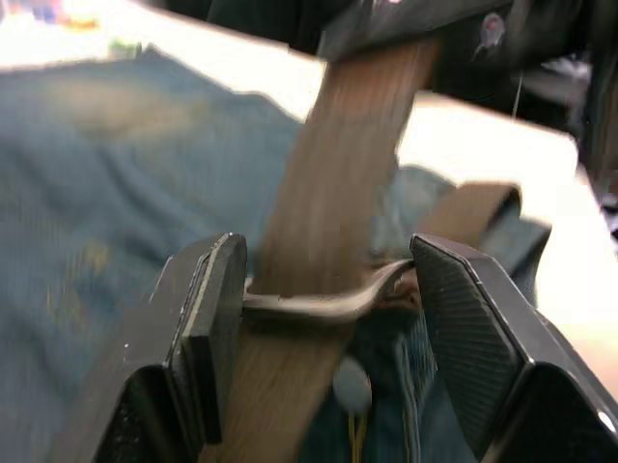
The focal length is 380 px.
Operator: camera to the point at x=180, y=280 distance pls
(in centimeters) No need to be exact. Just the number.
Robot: 7
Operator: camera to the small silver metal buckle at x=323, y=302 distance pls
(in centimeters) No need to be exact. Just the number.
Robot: 10
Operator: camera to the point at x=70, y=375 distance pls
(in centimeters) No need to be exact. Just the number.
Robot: 15
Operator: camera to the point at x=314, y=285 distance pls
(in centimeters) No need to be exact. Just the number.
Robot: 11
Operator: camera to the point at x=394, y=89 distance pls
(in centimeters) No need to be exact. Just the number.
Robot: 11
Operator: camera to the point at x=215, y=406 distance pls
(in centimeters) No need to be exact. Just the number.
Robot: 6
